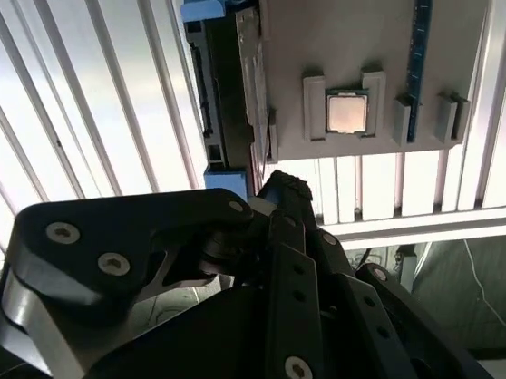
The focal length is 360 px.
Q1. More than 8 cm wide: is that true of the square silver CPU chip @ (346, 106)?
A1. No

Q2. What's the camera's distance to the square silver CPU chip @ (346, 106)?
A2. About 29.4 cm

